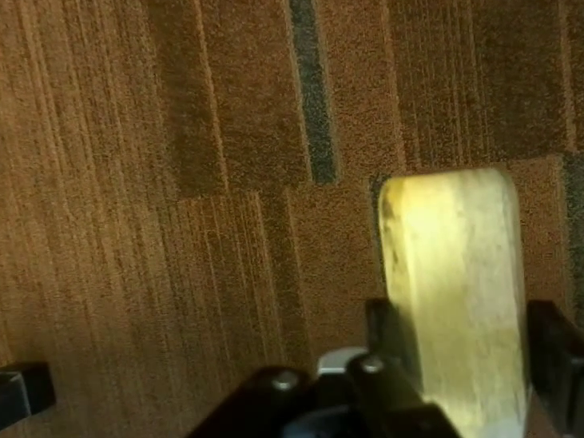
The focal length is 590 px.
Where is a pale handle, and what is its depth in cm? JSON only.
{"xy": [455, 248], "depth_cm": 14.4}
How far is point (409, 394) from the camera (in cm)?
11.3
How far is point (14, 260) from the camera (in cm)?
134.6
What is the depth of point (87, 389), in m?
1.363
